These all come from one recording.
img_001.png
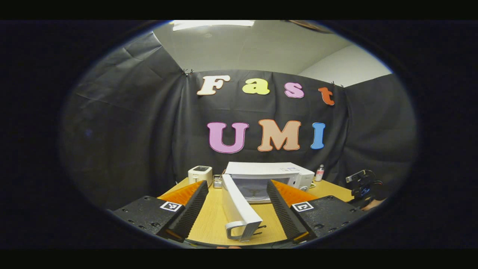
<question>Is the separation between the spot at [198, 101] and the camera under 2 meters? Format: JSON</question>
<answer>{"answer": true}</answer>
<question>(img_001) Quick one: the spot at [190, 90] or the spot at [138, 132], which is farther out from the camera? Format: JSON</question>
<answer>{"answer": "spot at [190, 90]"}</answer>
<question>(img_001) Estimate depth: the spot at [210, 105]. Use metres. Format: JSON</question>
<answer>{"answer_m": 0.900}</answer>
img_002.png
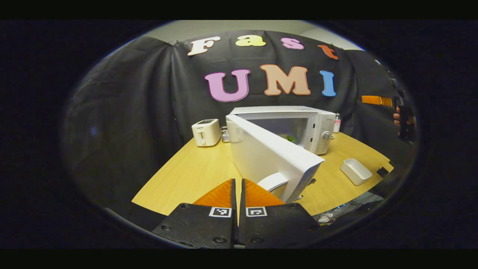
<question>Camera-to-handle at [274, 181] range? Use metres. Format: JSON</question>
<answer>{"answer_m": 0.132}</answer>
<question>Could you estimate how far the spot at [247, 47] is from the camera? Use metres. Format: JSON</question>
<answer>{"answer_m": 0.620}</answer>
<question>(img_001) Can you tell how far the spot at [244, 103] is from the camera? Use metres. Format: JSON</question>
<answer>{"answer_m": 0.902}</answer>
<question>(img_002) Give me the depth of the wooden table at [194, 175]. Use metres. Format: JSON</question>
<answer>{"answer_m": 0.395}</answer>
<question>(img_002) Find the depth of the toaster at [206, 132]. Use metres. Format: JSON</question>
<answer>{"answer_m": 0.618}</answer>
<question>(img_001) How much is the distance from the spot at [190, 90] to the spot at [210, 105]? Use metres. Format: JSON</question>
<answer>{"answer_m": 0.251}</answer>
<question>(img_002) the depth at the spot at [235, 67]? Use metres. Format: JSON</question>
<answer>{"answer_m": 0.692}</answer>
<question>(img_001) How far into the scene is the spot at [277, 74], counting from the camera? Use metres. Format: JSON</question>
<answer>{"answer_m": 0.905}</answer>
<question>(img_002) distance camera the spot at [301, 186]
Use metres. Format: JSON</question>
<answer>{"answer_m": 0.115}</answer>
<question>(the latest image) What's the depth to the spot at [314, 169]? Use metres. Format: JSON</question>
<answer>{"answer_m": 0.103}</answer>
